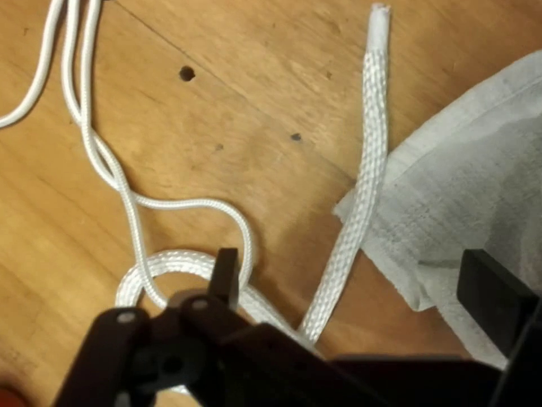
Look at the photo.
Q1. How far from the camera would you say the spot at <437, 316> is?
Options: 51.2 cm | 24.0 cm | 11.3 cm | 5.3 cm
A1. 24.0 cm

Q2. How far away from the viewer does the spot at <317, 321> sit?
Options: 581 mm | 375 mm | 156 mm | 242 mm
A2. 242 mm

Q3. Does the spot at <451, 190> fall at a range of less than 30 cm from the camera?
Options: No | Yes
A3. Yes

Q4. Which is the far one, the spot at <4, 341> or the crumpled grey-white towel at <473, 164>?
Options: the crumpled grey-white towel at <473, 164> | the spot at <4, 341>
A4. the spot at <4, 341>

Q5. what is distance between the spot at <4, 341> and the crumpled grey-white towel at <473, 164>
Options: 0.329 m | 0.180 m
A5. 0.329 m

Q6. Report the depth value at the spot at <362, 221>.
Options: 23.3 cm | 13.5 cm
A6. 23.3 cm

